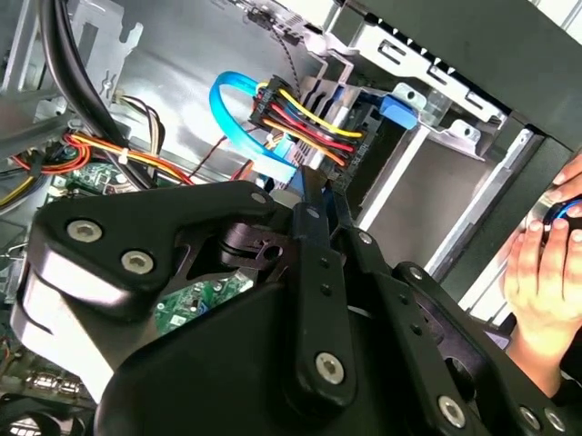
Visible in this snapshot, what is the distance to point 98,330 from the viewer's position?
6.6cm

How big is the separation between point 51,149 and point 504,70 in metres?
0.295

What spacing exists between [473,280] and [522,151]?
70 mm

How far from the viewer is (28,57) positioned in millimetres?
182

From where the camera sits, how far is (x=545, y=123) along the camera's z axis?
16.2 cm

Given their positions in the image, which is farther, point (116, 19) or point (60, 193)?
point (60, 193)

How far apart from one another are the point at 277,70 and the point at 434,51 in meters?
0.179

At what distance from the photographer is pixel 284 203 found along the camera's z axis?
129 millimetres

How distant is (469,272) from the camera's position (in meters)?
0.188

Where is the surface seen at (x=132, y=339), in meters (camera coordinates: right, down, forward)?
(-0.030, 0.023, 0.068)

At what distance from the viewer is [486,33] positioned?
0.469ft

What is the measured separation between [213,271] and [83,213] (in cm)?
4.2

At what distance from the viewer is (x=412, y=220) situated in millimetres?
256

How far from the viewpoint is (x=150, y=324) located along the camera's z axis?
0.072 m

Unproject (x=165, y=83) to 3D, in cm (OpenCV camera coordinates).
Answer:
(-10.1, -10.8, 29.1)

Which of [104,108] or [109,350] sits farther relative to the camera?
[104,108]

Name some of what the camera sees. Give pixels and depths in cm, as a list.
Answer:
- black connector (265, 102): 16.4 cm

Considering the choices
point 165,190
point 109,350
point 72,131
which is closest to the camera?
point 109,350
